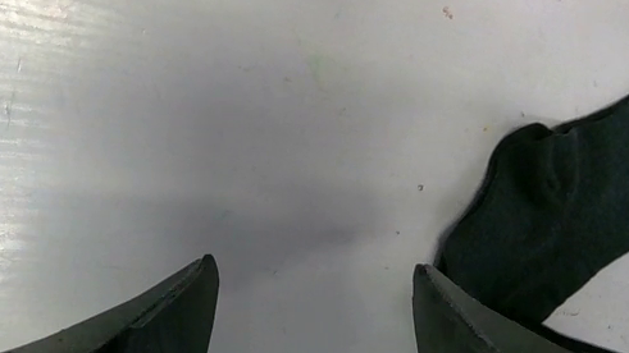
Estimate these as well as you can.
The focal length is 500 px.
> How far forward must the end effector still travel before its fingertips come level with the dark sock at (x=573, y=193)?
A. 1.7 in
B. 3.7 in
B
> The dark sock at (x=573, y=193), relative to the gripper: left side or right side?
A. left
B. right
B
